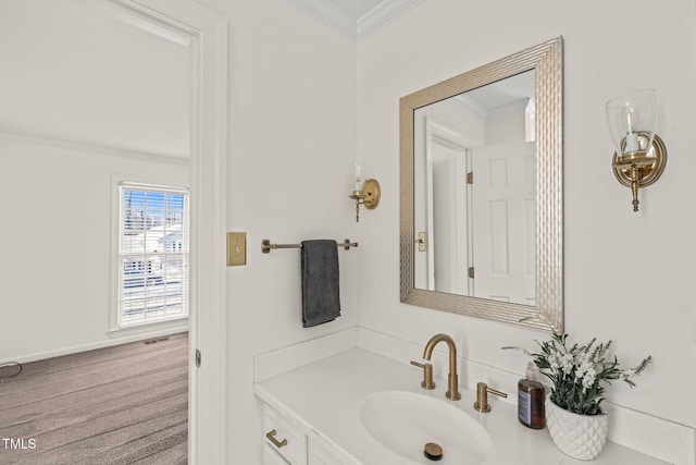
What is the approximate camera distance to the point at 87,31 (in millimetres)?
1651

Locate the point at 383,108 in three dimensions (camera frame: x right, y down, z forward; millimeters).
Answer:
(177, -622, 1575)

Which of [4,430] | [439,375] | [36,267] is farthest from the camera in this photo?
[36,267]

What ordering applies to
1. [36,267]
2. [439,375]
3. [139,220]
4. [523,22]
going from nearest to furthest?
[523,22]
[439,375]
[36,267]
[139,220]

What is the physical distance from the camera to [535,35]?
106cm

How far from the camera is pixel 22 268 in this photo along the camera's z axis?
3.37m

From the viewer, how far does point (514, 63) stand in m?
1.11

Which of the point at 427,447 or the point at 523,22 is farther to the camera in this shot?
the point at 523,22

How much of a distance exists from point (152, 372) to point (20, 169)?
2.58 meters

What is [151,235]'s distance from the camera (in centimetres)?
430

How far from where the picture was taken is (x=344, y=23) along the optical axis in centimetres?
161

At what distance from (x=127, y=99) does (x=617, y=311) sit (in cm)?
325

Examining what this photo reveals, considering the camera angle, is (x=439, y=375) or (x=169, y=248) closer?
(x=439, y=375)

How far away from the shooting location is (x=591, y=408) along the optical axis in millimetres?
847

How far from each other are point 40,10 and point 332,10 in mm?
1390

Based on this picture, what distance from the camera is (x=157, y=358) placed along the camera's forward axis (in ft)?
11.7

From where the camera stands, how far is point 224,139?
3.86 ft

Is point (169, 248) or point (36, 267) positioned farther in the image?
point (169, 248)

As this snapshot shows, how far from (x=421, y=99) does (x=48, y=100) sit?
2987 mm

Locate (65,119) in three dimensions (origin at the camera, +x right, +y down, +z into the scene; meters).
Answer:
(-2.62, -1.05, 2.92)

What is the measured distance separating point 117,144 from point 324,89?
3426 millimetres

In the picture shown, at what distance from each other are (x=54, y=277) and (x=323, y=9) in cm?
411

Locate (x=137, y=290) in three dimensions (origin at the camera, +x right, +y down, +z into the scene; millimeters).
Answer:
(-2803, 768, 4180)
